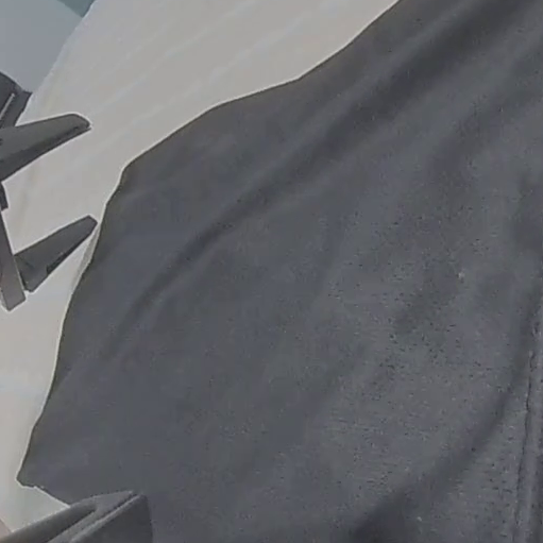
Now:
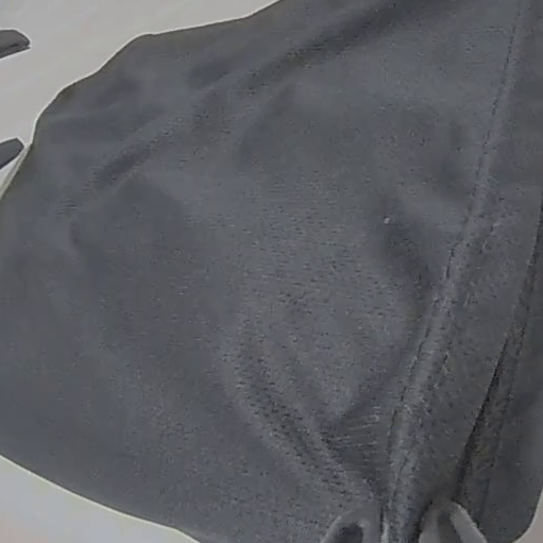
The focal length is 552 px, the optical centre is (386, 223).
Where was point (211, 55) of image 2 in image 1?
[278, 121]
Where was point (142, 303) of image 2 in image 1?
[250, 382]
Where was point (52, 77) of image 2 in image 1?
[113, 151]
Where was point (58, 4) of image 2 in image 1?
[107, 77]
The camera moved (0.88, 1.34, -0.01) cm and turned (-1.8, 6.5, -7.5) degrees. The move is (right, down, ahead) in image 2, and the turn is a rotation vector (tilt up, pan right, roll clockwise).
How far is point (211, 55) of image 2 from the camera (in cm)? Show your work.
In image 1: (278, 121)
Lens distortion: too large to triangulate
Estimated depth ~ 22.5 cm
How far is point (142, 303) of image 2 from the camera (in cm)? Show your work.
In image 1: (250, 382)
Lens distortion: too large to triangulate
Estimated depth ~ 17.0 cm
